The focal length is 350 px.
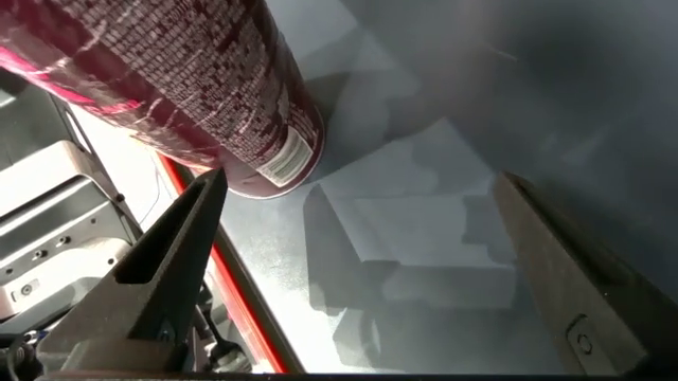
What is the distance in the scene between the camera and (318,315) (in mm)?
177

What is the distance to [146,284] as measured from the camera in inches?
2.89

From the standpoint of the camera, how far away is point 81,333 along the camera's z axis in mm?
63

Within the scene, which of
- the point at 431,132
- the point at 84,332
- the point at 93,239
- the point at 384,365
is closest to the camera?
the point at 84,332

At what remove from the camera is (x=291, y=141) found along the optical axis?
0.16 metres

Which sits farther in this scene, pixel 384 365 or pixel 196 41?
pixel 384 365

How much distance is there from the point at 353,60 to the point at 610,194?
0.15 m

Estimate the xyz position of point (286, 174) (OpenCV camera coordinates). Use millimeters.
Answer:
(-26, -8, 173)

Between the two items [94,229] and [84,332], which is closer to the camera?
[84,332]

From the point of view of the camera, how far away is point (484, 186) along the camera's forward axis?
178mm

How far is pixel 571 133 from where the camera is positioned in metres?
0.18

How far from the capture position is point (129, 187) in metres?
0.42

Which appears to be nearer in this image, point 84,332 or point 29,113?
point 84,332

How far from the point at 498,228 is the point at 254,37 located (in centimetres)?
14.2

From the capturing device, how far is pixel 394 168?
187 mm

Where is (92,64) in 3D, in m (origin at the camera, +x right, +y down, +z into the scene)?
(-0.052, -0.027, 0.072)

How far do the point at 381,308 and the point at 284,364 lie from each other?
2.18 inches

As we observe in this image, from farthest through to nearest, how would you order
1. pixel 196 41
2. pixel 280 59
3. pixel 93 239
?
pixel 93 239, pixel 280 59, pixel 196 41

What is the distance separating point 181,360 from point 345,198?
0.13m

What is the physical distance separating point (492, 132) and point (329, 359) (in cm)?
14.4

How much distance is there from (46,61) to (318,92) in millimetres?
149

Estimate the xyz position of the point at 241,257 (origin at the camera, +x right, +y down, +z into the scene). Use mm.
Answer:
(-54, 37, 190)

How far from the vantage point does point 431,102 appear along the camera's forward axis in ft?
0.63
